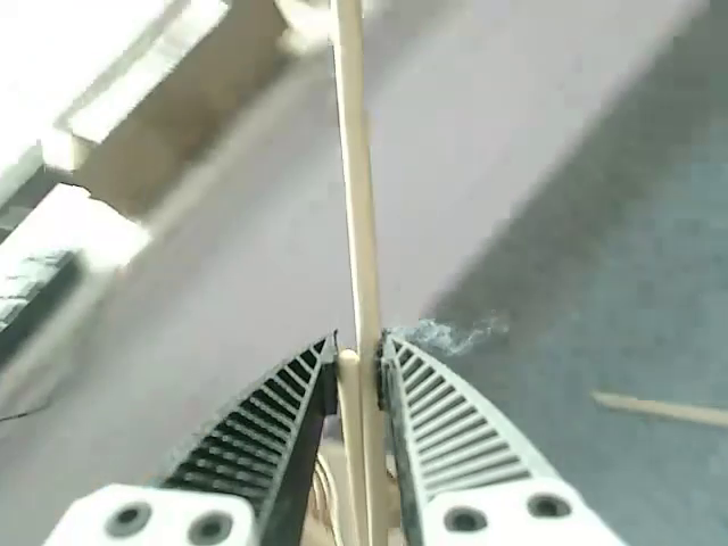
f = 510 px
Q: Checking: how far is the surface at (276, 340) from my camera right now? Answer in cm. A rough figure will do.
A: Looks like 46 centimetres.
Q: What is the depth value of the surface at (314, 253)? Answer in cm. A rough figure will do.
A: Around 45 centimetres.
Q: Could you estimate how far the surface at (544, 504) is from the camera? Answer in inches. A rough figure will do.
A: Roughly 3 inches.
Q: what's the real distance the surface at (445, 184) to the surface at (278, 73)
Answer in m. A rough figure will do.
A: Best guess: 0.20 metres.
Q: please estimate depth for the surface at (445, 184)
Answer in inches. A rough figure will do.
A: That's 19 inches.
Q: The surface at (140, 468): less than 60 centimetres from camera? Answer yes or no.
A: yes
